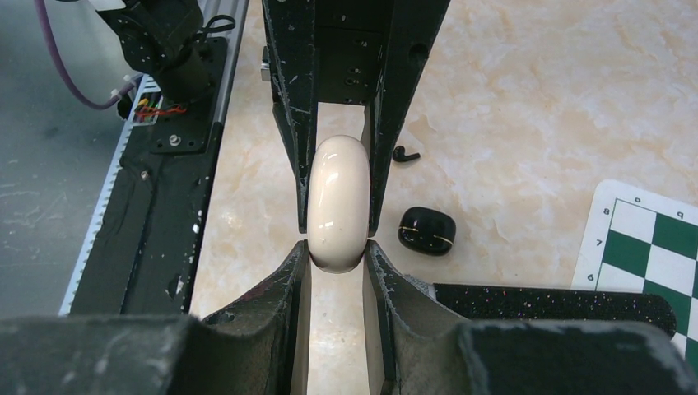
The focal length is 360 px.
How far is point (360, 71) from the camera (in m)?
0.176
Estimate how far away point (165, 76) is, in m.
0.412
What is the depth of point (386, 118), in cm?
14.7
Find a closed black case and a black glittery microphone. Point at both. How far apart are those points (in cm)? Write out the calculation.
Closed black case: at (427, 230), depth ≈ 33.8 cm
Black glittery microphone: at (560, 300), depth ≈ 28.9 cm
Offset across the image ≈ 11.2 cm
Depth offset = 33.8 − 28.9 = 4.9 cm
Distance = √(offset across the image² + depth offset²) = √(11.2² + 4.9²) = 12.2 cm
